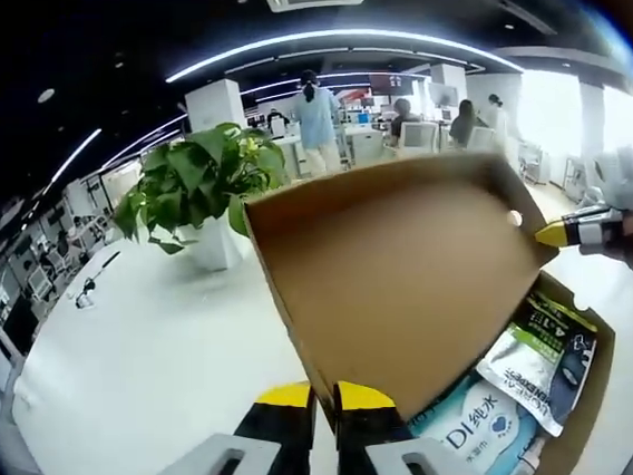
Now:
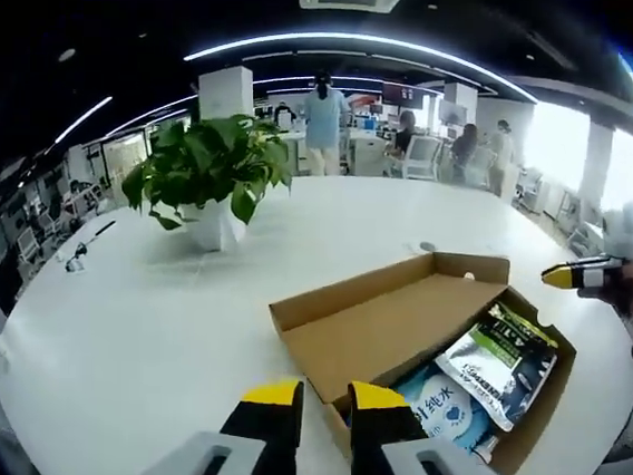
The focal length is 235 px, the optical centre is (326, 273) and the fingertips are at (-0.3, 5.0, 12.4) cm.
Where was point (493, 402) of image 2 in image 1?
[541, 406]
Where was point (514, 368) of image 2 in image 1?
[558, 363]
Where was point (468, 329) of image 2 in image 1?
[507, 326]
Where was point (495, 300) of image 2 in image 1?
[531, 290]
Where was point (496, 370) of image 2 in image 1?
[540, 369]
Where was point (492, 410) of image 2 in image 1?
[540, 416]
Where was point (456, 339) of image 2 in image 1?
[496, 340]
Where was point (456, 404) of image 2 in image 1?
[501, 413]
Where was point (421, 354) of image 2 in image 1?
[464, 362]
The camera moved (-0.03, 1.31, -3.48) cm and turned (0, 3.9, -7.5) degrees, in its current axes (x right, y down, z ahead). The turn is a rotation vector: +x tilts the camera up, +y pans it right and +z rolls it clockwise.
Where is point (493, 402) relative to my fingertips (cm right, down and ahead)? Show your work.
In image 1: (541, 406)
Lens distortion: too large to triangulate
Depth ≈ 16.1 cm
Right of the camera ≈ 16.4 cm
Down from the camera ≈ 12.6 cm
Offset = (right, down, depth) - fingertips = (16.4, 12.6, 16.1) - (-0.3, 5.0, 12.4) = (16.7, 7.6, 3.7) cm
Between the fingers? no
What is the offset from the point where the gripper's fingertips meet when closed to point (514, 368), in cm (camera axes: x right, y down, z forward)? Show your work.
In image 1: (558, 363)
Lens distortion: too large to triangulate
Depth ≈ 18.1 cm
Right of the camera ≈ 20.7 cm
Down from the camera ≈ 10.4 cm
Offset = (right, down, depth) - fingertips = (20.7, 10.4, 18.1) - (-0.3, 5.0, 12.4) = (21.0, 5.4, 5.7) cm
Between the fingers? no
